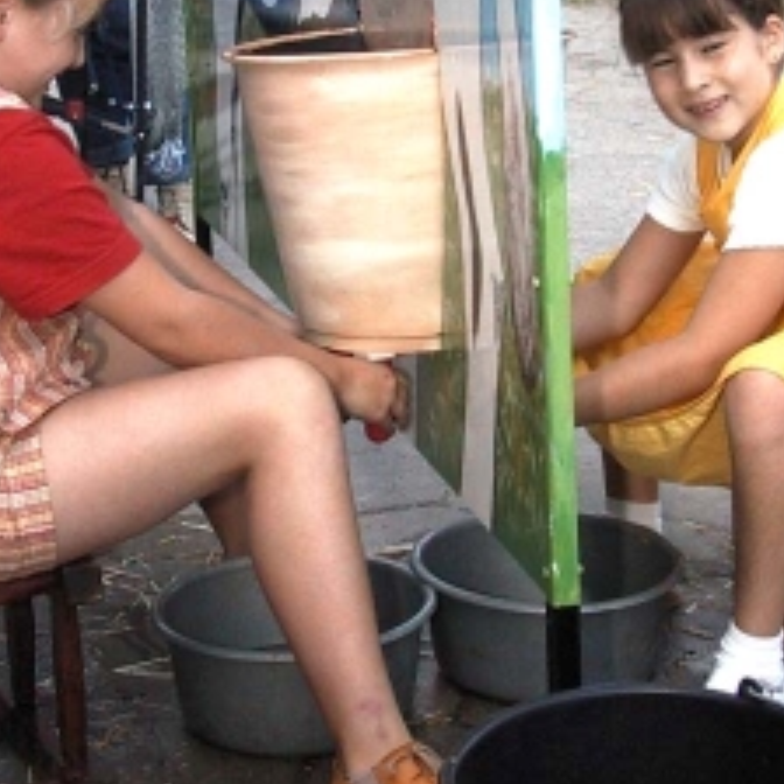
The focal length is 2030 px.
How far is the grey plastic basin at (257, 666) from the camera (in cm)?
281.4
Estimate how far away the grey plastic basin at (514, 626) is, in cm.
296.7
